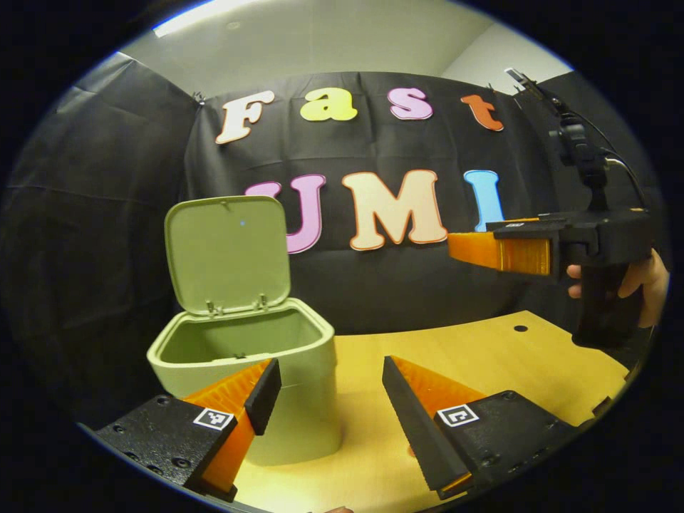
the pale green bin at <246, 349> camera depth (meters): 0.35
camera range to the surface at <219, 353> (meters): 0.33
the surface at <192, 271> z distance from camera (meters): 0.29
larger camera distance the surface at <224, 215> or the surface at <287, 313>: surface at <287, 313>
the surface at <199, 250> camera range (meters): 0.29
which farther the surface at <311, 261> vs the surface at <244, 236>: surface at <311, 261>
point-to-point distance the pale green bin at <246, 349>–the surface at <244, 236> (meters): 0.23
